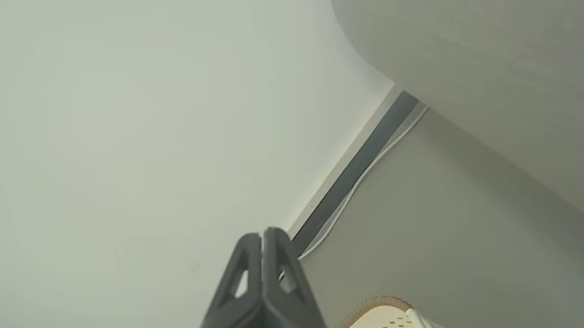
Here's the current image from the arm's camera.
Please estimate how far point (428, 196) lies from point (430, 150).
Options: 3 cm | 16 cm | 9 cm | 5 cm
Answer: 9 cm
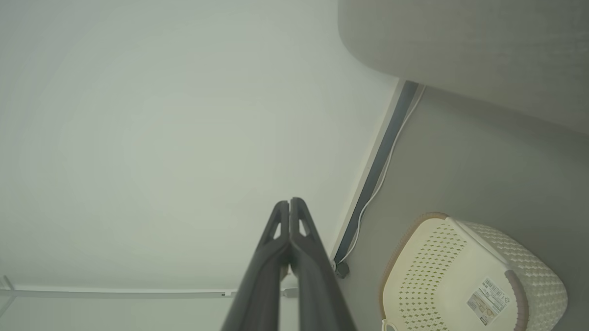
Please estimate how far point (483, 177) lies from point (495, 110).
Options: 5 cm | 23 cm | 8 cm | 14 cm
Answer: 14 cm
